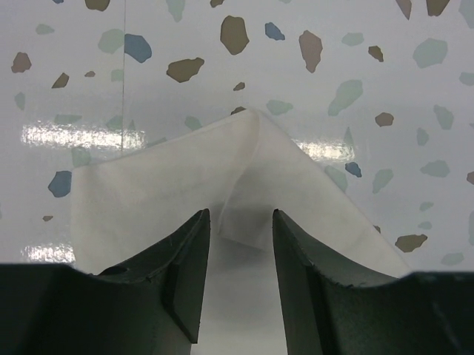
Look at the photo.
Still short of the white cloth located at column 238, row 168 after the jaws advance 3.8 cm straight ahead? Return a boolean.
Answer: false
